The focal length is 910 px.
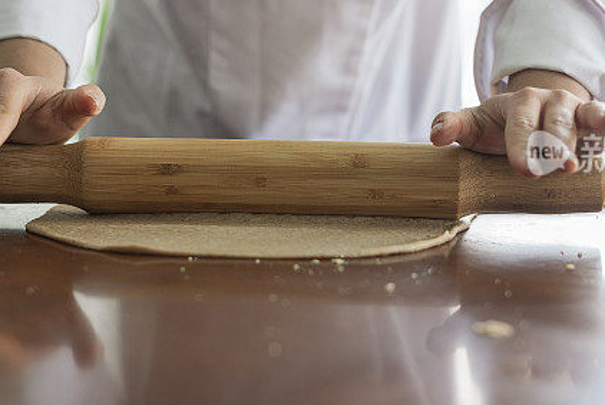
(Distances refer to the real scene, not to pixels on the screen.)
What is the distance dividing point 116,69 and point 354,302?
844mm

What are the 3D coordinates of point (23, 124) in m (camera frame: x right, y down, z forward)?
(-0.24, -0.07, 0.77)

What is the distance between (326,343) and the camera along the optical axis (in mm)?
381

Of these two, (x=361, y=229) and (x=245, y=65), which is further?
(x=245, y=65)

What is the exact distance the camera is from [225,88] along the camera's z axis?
1148mm

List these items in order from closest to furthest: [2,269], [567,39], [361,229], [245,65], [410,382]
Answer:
[410,382], [2,269], [361,229], [567,39], [245,65]

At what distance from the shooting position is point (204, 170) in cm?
73

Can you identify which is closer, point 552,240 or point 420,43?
point 552,240

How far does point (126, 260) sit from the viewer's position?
57 centimetres

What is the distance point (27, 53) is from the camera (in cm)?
87

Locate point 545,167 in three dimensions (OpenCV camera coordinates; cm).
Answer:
(18, -3, 70)

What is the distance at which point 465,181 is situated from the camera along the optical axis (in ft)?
2.33

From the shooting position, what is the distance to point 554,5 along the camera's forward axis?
2.82 feet

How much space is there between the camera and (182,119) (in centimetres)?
118

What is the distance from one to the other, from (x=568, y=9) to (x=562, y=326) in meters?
0.52

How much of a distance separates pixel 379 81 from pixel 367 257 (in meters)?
0.70

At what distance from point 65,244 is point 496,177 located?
1.09 ft

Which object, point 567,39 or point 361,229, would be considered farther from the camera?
point 567,39

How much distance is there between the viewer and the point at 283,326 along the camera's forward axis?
1.35 ft

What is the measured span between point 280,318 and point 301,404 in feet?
0.42

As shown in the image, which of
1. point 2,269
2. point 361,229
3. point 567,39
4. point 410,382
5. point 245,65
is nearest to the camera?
point 410,382

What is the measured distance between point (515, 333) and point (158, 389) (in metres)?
0.17

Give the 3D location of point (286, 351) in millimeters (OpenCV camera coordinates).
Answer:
(-7, 59, 368)
